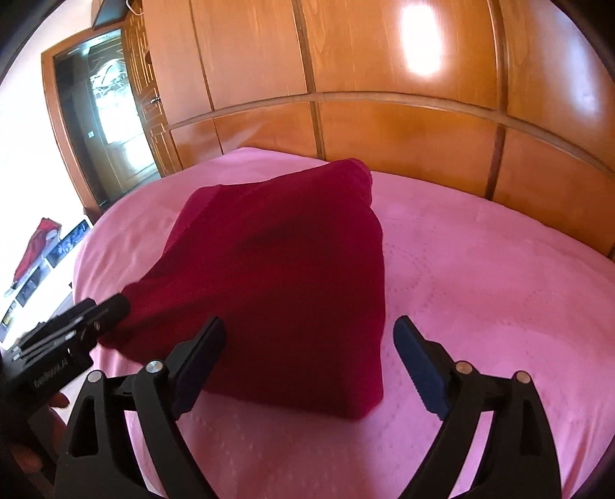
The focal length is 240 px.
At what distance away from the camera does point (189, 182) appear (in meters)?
0.531

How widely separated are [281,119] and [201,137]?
0.429 meters

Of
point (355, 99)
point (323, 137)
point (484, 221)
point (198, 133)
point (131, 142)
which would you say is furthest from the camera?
point (131, 142)

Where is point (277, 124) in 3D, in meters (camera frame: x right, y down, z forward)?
(-0.081, -0.361, 0.562)

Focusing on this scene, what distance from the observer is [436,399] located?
0.223ft

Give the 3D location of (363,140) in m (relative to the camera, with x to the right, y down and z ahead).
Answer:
(0.125, -0.263, 0.471)

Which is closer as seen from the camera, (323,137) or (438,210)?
(438,210)

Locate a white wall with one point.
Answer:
(23, 161)

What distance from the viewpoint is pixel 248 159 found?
617mm

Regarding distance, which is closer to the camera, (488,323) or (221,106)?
(488,323)

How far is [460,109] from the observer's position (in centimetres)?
30.1

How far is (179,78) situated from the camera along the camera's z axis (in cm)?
57.9

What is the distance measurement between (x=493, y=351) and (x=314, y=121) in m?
0.559

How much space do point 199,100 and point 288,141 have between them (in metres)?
0.397

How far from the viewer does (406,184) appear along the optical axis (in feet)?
1.346

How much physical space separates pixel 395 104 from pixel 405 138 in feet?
0.245

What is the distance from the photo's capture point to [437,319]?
0.210 m

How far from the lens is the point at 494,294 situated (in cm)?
21.9

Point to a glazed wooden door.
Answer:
[112, 115]
